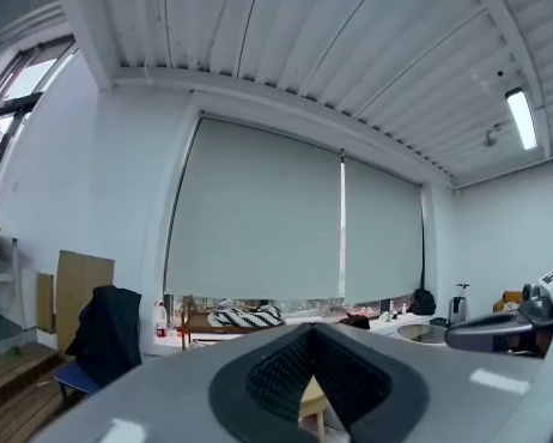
- Camera distance of pixel <362, 134> (m)? Number only.
= 1.94
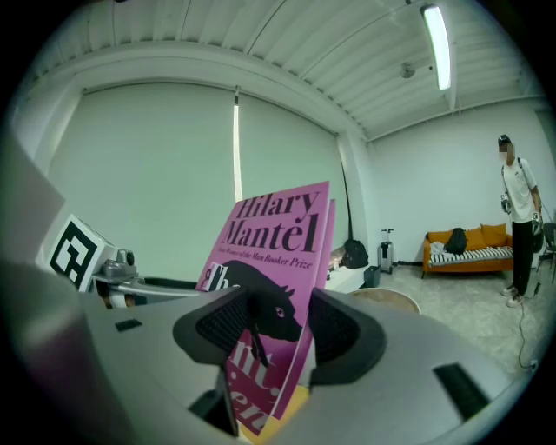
- Camera distance of pixel <398, 227> (m)? Number only.
= 2.04
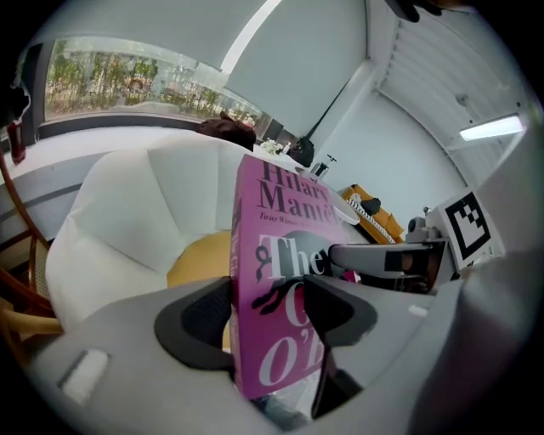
- Camera distance of pixel <221, 292> (m)? Number only.
= 0.07
